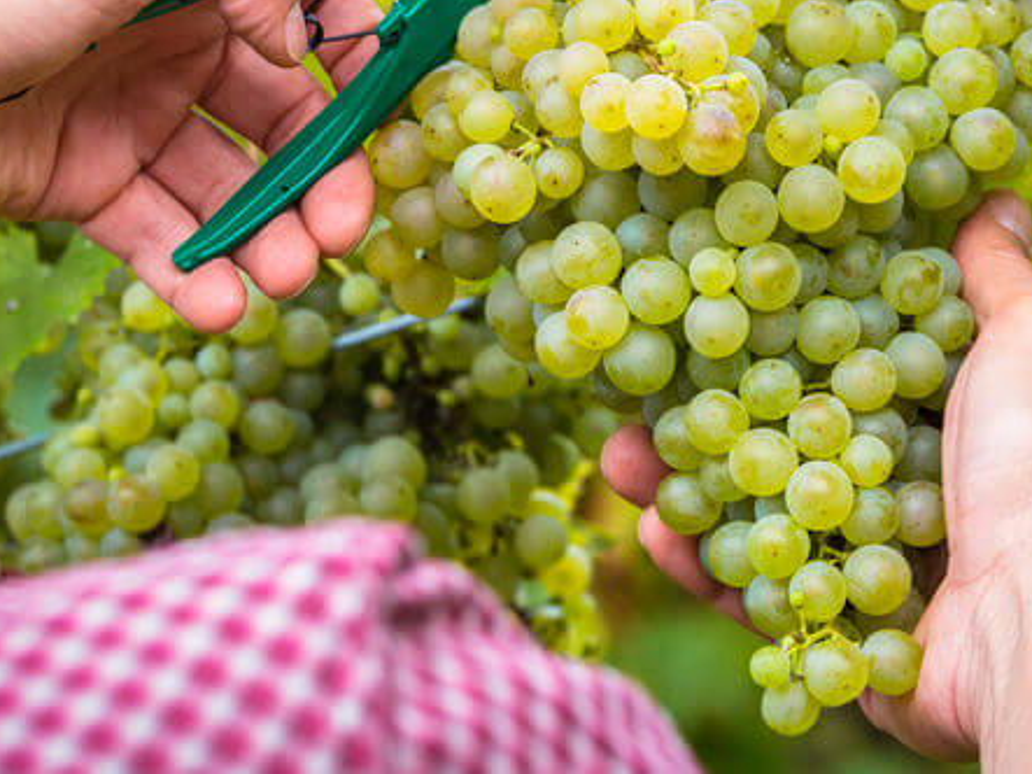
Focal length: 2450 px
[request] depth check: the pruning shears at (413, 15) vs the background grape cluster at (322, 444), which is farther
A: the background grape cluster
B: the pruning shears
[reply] A
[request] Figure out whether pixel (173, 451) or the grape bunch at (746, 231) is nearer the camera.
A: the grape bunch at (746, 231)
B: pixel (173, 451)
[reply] A
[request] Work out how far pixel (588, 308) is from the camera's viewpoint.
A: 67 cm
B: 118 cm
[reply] A
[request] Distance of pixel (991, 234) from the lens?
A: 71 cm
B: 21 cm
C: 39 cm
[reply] A
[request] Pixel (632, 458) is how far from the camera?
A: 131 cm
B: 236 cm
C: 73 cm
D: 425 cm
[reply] C
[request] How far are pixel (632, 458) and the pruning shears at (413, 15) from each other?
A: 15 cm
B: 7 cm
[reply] A
